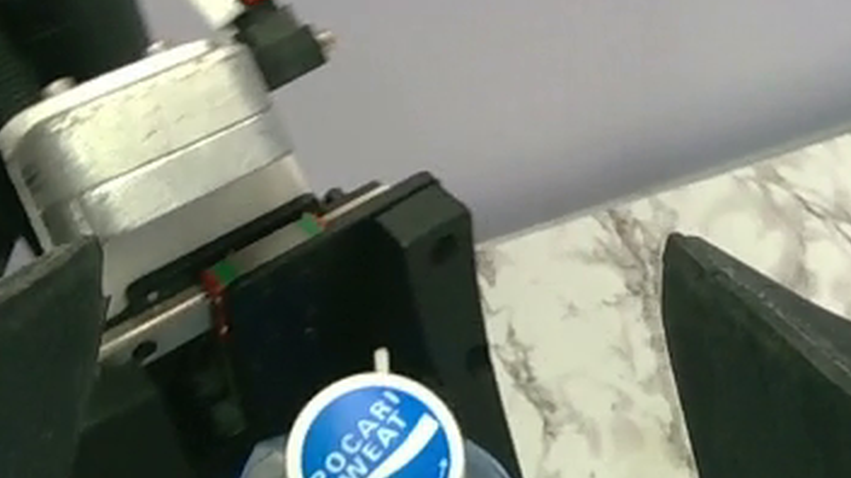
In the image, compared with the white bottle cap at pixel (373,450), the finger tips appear higher.
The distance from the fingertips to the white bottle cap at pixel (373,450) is 3 cm.
